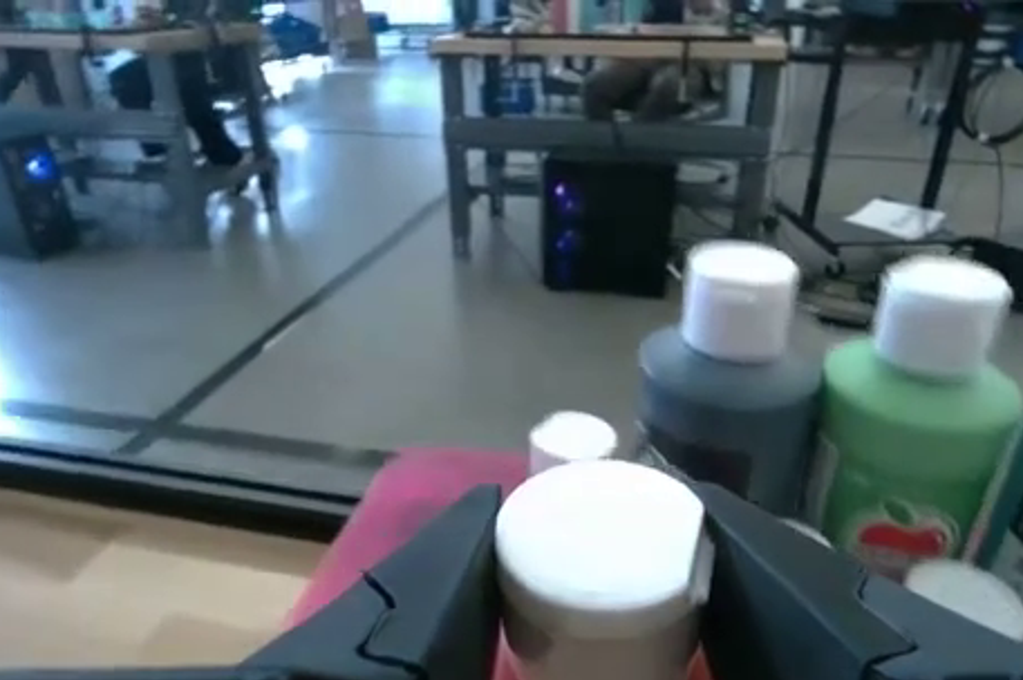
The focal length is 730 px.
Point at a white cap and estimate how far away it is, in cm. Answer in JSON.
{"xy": [943, 300], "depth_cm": 17.4}
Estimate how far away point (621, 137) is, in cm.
249.6
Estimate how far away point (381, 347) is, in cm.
236.2
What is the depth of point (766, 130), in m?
2.559
